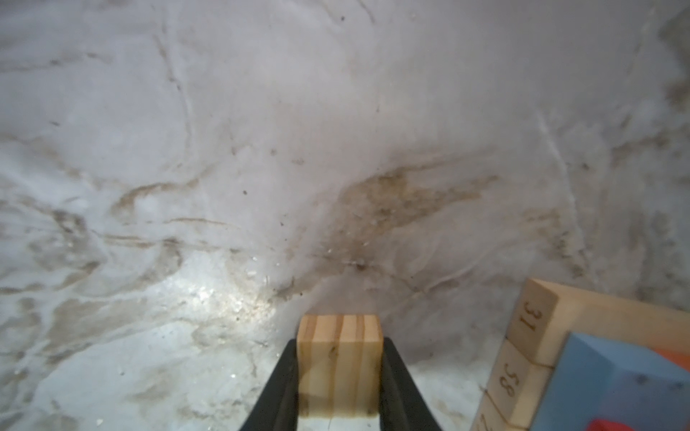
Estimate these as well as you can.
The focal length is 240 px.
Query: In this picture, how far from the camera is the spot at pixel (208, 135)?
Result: I'd say 8.2 cm.
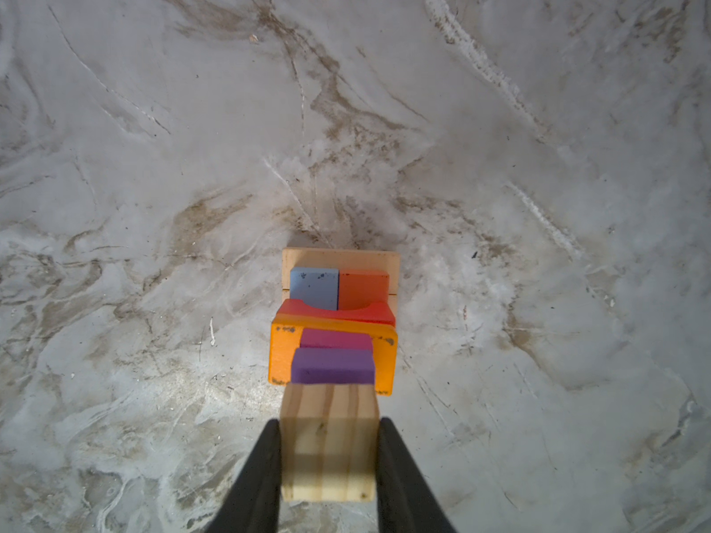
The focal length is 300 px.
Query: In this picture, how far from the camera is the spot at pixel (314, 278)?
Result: I'd say 17.5 cm.
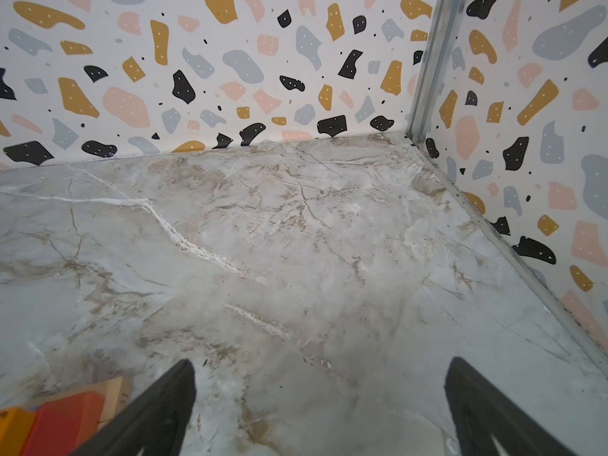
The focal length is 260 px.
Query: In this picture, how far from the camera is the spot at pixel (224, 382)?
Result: I'd say 20.2 cm.
